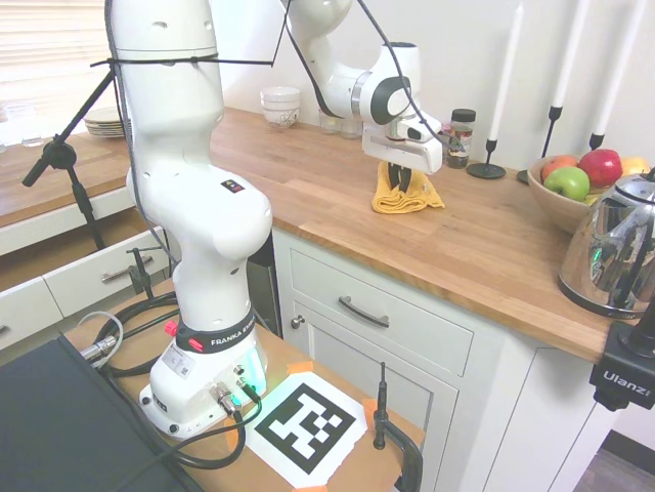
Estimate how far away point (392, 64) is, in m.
0.736
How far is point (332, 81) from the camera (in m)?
0.771
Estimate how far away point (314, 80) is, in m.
0.767
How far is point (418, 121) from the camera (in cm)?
82.4
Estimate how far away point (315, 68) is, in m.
0.735
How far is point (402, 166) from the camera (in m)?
0.910
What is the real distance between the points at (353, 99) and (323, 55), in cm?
9.4
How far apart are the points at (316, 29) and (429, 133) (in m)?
0.322
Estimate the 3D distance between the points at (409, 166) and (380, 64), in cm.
23.3
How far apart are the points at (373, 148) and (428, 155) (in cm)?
15.4
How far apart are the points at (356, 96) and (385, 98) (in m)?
0.054
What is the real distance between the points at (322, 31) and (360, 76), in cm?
15.8
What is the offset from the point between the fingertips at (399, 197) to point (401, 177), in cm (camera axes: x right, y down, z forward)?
-0.5, -3.9, -5.3
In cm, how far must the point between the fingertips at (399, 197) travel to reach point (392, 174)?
6.6
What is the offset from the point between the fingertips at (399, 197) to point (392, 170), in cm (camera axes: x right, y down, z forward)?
-2.5, -5.7, -4.4
